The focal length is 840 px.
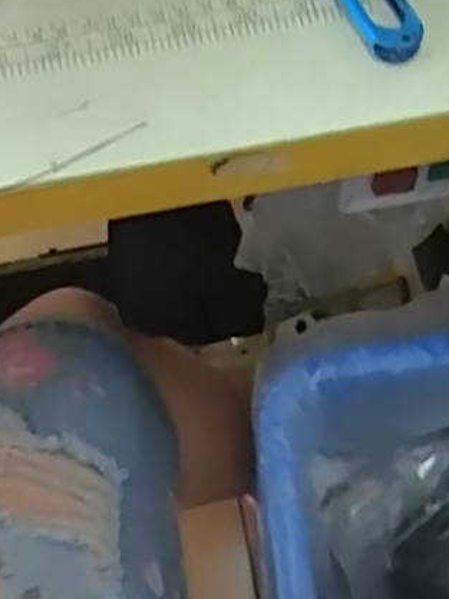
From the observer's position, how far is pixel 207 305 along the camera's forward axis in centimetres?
62.4

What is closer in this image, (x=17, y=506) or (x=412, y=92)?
(x=412, y=92)

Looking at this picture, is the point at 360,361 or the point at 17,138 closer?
the point at 17,138

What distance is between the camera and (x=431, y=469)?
1.830 feet

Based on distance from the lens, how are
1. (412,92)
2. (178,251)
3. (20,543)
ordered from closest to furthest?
(412,92) → (20,543) → (178,251)

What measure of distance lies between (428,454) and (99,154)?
341 millimetres

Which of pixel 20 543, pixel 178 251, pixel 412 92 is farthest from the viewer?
pixel 178 251

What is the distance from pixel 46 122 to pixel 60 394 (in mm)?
221

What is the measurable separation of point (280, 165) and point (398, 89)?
55 millimetres

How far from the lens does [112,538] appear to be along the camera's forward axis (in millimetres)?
462

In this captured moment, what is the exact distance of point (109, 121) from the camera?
0.33 m

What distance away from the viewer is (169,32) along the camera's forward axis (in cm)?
34.6

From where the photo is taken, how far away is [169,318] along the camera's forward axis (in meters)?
0.63

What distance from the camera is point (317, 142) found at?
327 millimetres

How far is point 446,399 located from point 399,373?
42 millimetres

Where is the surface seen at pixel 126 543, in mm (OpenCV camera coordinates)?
(-53, 135, 471)

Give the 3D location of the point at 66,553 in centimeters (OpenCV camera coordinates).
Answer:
(-8.2, 13.3, 44.7)

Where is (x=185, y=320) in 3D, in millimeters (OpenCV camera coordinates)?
(-28, 15, 631)

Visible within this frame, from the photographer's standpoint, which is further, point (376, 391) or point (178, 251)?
point (178, 251)

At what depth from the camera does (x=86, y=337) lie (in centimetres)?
53.4

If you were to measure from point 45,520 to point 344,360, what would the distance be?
18.4 cm

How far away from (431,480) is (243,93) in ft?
1.10

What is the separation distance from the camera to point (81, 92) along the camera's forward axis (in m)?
0.34
